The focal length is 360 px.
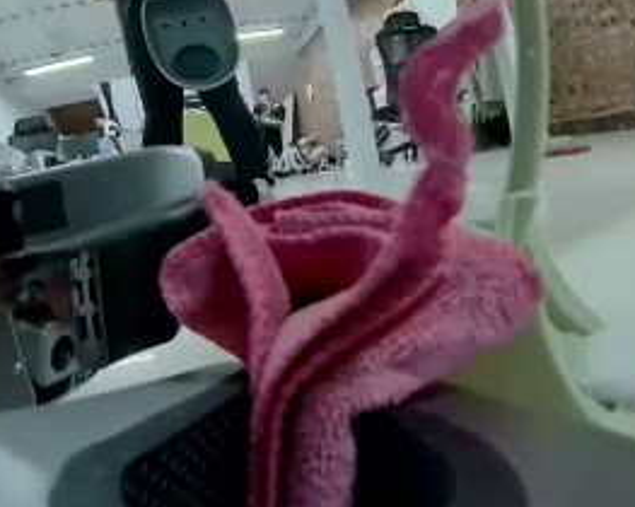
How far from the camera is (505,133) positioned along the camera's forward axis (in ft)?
8.006

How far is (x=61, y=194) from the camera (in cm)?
11.8

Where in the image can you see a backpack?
(165, 22)

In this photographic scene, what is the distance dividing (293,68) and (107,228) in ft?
21.759

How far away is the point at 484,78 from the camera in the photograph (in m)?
2.170

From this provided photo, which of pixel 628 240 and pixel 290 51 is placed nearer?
pixel 628 240

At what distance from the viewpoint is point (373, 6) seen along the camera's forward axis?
382.8 cm

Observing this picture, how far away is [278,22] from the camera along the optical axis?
210.84 inches

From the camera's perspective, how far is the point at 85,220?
121 mm

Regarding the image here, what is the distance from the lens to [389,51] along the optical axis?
2.393m

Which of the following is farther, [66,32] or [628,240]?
[66,32]

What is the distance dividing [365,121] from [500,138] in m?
2.225

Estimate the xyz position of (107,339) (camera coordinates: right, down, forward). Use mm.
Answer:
(-107, 48, 173)

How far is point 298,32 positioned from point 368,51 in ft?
6.192

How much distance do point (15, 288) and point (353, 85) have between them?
0.717m

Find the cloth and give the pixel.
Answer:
(331,363)

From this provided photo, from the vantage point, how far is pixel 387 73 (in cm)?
247.7

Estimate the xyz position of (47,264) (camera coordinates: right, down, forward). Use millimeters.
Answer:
(-123, 10, 144)

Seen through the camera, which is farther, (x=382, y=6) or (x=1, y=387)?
(x=382, y=6)
